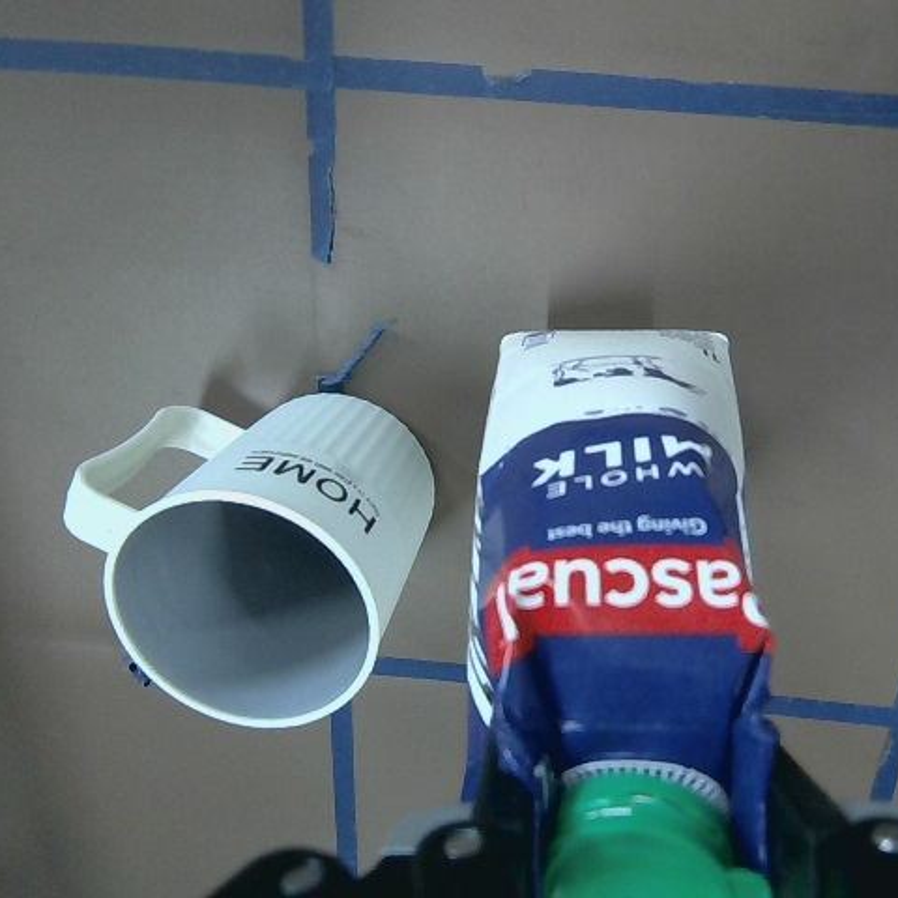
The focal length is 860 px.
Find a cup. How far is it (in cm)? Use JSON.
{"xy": [255, 580], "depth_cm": 32.2}
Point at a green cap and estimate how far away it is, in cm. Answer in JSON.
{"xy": [633, 837], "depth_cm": 12.1}
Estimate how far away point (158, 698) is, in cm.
39.5
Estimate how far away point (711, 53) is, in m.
0.277
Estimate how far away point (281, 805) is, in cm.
41.5
